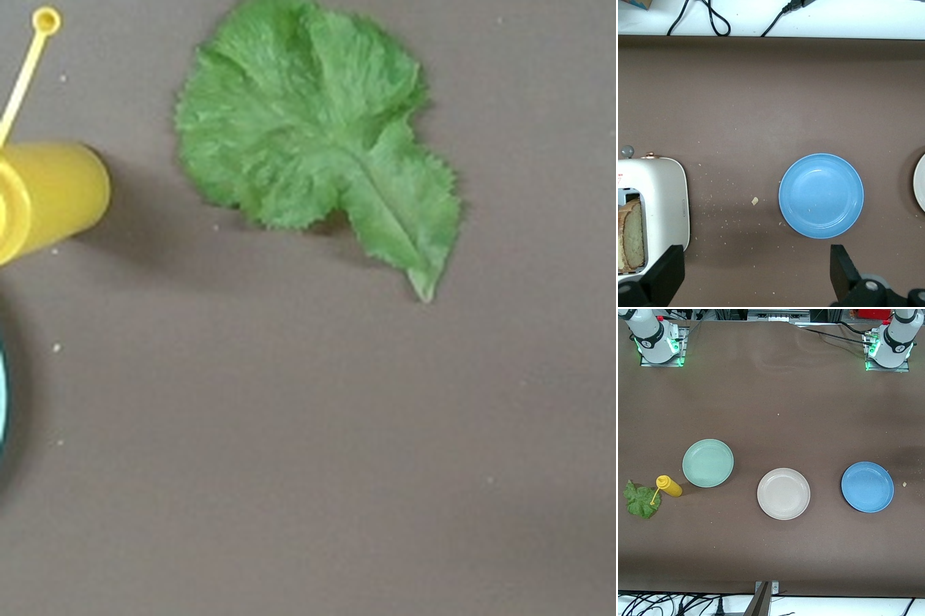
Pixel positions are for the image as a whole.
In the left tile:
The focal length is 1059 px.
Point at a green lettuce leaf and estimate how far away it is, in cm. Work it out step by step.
Pixel: (322, 137)
Edges: (192, 67), (457, 188)
Apparent size = sqrt((457 - 192)^2 + (188 - 67)^2) = 291 px
True size ≈ 14.6 cm
Depth = focal length * true size / apparent size = 1059 * 14.6 / 291 = 53.1 cm
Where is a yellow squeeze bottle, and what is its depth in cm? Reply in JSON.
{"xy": [15, 202], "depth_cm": 40.9}
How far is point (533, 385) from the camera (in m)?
0.557
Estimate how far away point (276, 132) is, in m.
0.526
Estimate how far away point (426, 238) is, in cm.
53.7
